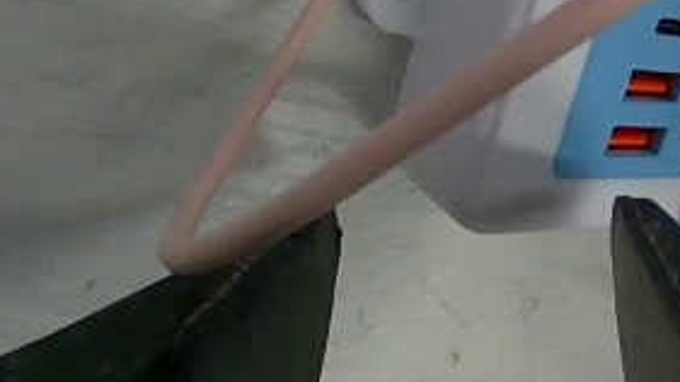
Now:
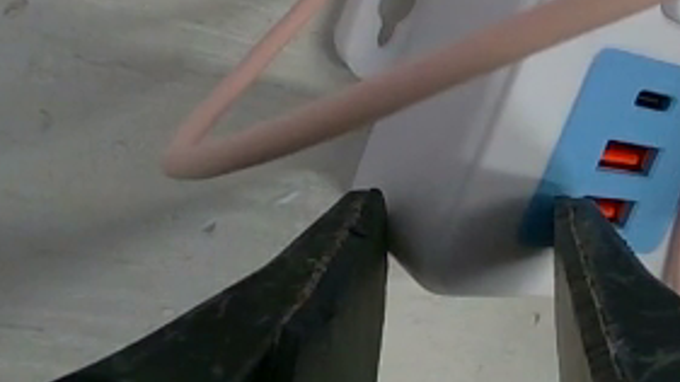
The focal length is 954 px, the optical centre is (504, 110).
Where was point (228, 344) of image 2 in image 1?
on the gripper
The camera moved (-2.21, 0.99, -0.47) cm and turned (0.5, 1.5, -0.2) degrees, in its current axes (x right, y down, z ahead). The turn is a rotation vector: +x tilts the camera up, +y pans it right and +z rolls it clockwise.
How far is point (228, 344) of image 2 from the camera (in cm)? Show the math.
In image 1: it moves with the camera, so can't triangulate
Depth by eye ≈ 8.7 cm
